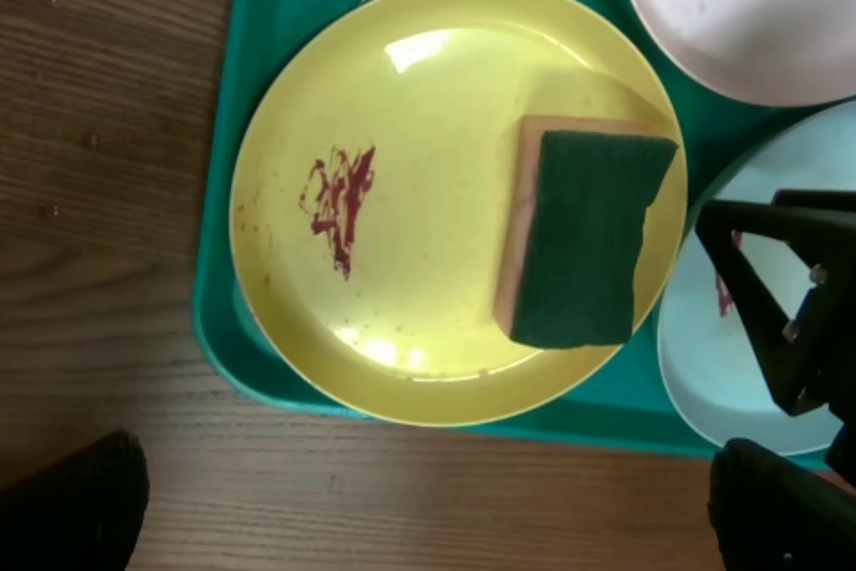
1. If this photo were printed on thin paper and viewed from the back against a light, which side would the sponge be on, right or left?
a) left b) right
a) left
2. Facing the lens head-on, would the sponge be off to your right or left?
a) right b) left
b) left
